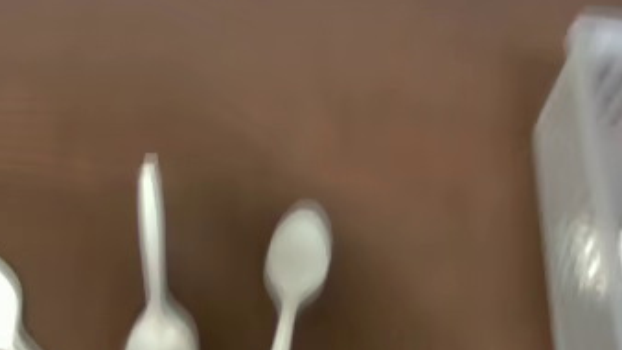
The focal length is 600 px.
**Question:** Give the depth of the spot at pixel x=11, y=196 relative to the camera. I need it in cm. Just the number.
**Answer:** 36.4

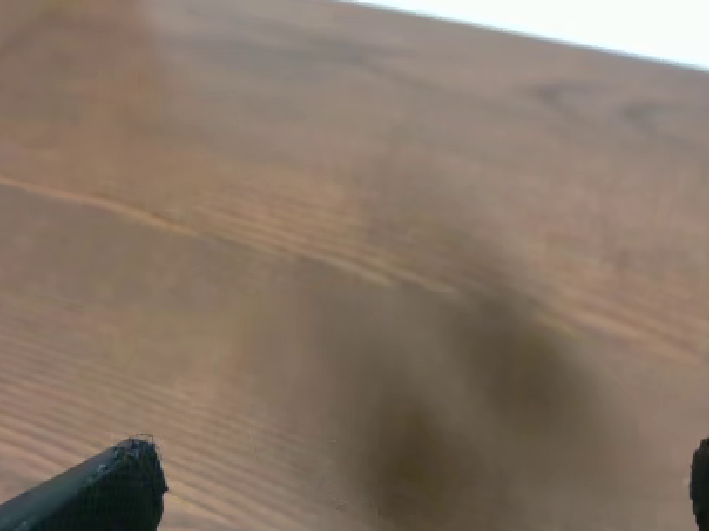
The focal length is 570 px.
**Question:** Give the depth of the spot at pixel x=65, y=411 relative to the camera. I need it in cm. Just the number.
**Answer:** 37.4

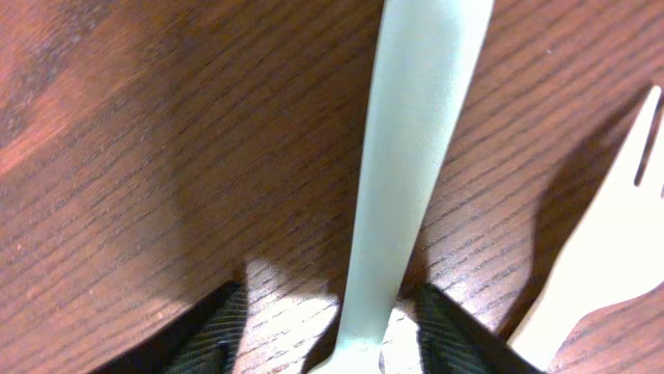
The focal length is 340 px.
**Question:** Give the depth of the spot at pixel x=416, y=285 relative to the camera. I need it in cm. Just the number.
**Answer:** 9.4

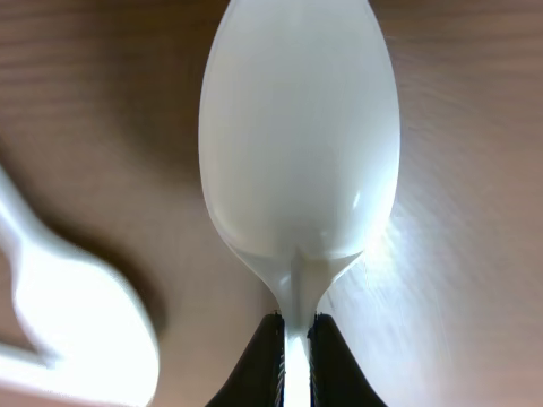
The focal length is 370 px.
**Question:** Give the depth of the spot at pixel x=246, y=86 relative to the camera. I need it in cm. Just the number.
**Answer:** 6.9

